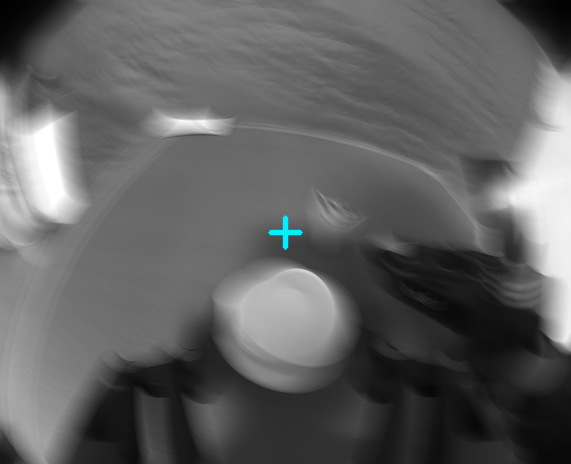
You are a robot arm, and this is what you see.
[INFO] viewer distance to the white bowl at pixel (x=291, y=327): 9.2 centimetres
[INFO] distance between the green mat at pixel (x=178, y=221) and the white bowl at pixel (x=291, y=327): 16.1 centimetres
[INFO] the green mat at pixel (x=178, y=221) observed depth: 19.5 centimetres
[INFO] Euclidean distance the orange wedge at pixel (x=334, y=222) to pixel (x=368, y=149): 37.7 centimetres
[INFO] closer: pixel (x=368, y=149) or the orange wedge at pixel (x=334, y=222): the orange wedge at pixel (x=334, y=222)
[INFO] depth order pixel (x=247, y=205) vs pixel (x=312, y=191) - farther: pixel (x=312, y=191)
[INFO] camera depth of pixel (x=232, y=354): 9.2 centimetres
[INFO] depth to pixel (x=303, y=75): 38.3 centimetres
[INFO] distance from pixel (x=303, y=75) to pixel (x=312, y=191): 34.1 centimetres
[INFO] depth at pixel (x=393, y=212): 28.2 centimetres
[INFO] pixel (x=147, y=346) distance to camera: 11.5 centimetres
